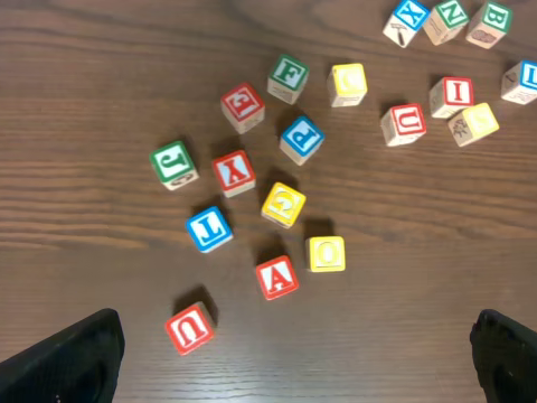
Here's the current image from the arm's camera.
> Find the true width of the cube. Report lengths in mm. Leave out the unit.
31
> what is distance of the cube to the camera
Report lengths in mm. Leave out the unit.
309
